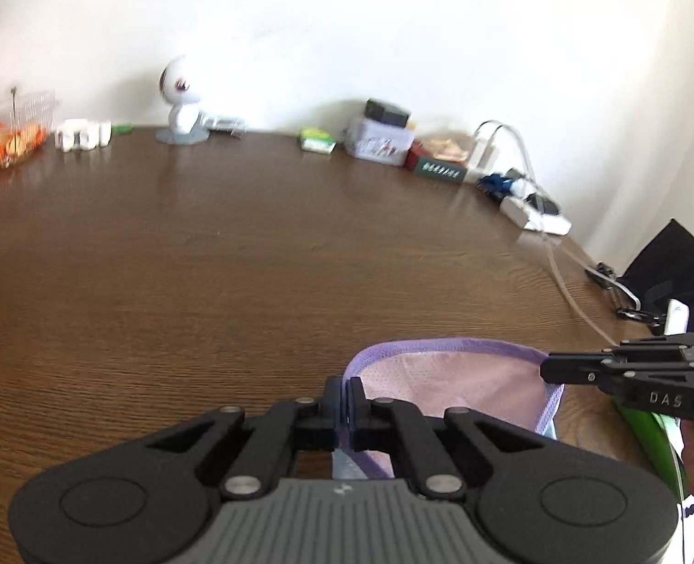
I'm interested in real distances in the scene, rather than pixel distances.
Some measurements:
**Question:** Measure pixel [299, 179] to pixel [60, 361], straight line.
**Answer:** approx. 345mm

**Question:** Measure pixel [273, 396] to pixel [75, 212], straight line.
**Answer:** approx. 279mm

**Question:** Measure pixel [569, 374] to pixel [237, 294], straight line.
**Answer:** approx. 241mm

